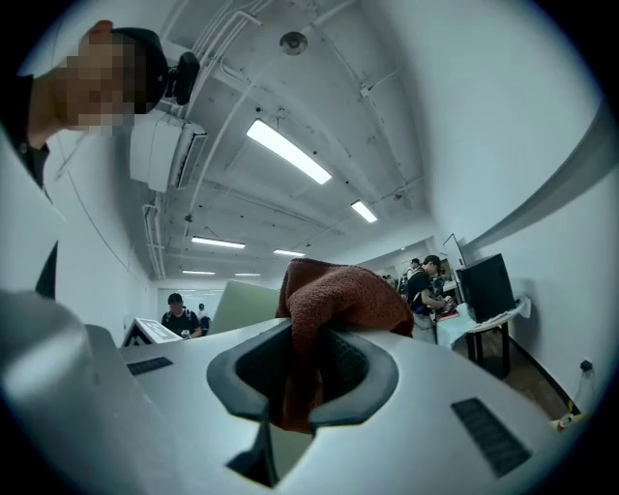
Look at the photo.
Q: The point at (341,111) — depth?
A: 1.49 m
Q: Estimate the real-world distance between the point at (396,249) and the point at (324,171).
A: 3.34 m
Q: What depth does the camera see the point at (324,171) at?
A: 1.80 m
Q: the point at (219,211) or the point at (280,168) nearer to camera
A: the point at (280,168)
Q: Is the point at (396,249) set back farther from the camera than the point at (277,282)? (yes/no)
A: no
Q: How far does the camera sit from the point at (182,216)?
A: 3.05 m
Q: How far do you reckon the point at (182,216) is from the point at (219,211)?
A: 1.08 m
